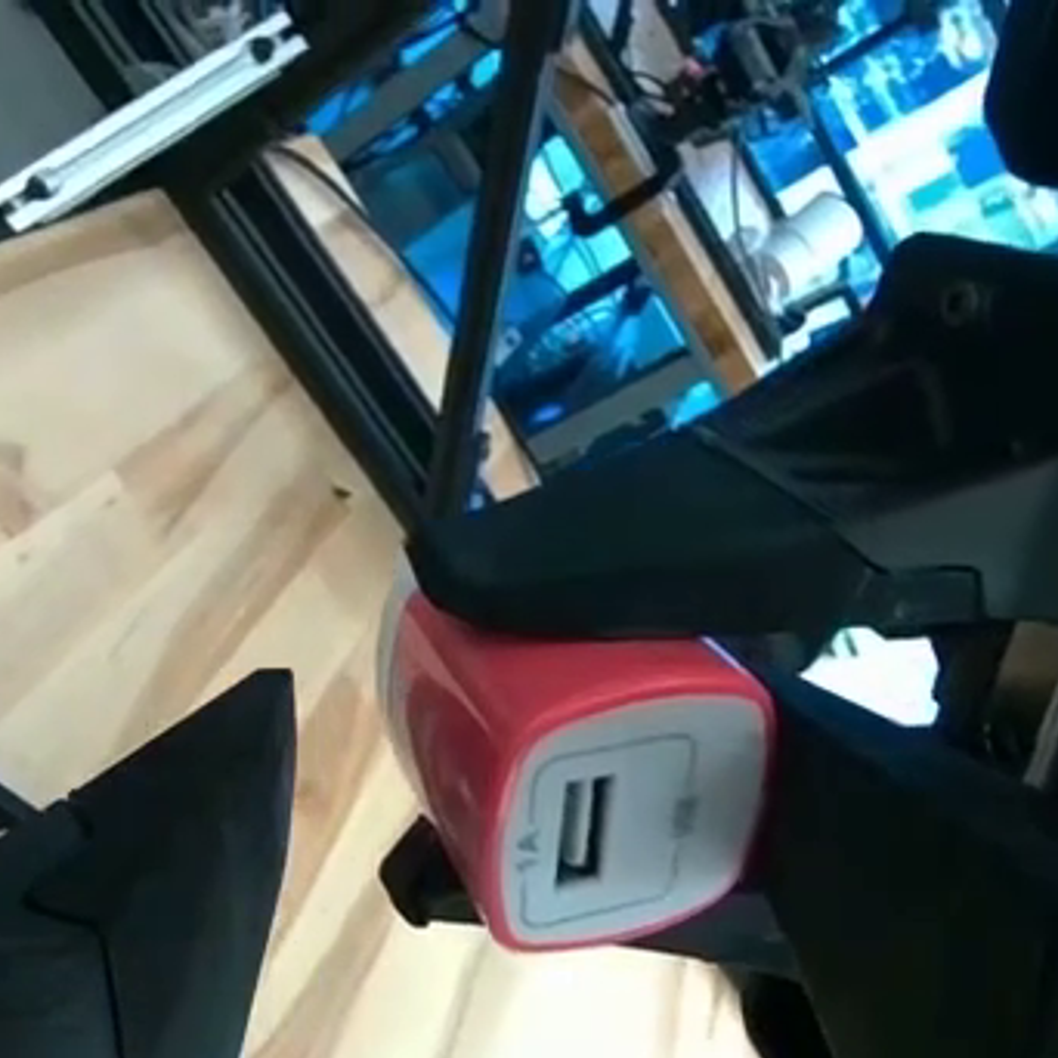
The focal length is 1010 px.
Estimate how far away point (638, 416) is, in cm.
160.8
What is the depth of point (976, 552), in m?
0.095
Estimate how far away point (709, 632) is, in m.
0.094
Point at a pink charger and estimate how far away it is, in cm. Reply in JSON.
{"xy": [583, 747], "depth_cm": 8.6}
